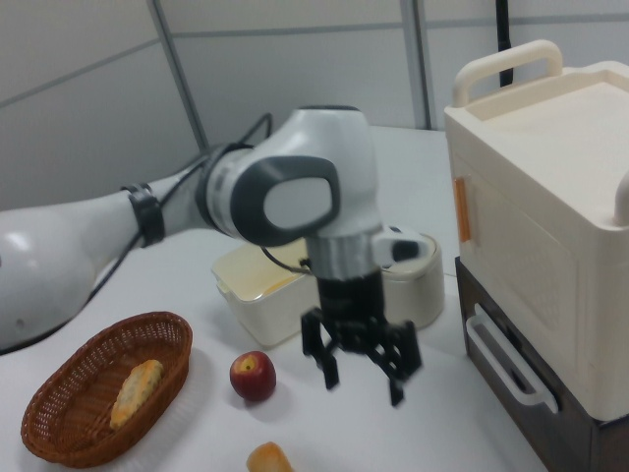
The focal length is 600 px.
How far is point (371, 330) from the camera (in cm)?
66.1
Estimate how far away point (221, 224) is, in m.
0.585
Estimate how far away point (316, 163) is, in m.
0.569
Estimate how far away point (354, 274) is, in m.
0.623
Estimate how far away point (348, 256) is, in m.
0.616
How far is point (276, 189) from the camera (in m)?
0.544
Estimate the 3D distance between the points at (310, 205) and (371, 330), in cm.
18.1
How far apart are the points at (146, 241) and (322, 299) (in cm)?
19.8
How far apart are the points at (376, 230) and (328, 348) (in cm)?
16.3
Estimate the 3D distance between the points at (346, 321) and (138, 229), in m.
0.239
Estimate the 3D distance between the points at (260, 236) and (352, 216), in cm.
10.5
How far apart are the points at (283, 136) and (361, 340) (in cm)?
24.5
